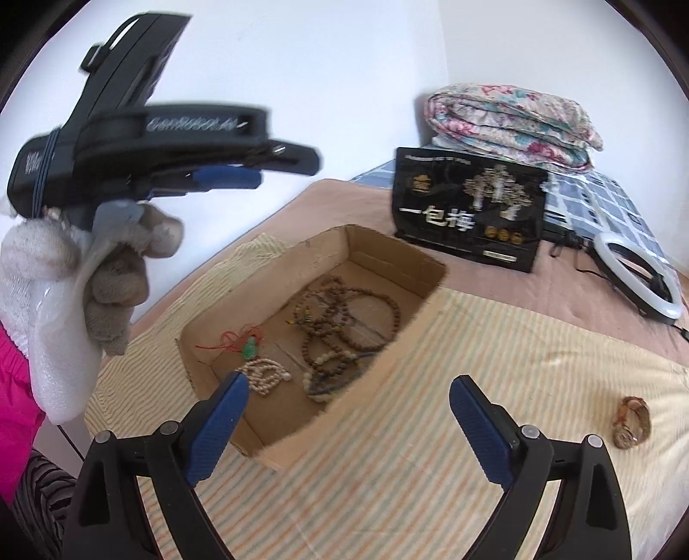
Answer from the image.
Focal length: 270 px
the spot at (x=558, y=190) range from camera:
58.1 centimetres
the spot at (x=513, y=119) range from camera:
68.1 centimetres
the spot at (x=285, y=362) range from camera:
27.1 centimetres
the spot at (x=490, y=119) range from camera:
73.9 centimetres
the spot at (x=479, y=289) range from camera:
31.8 centimetres
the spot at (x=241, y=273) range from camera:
40.5 centimetres
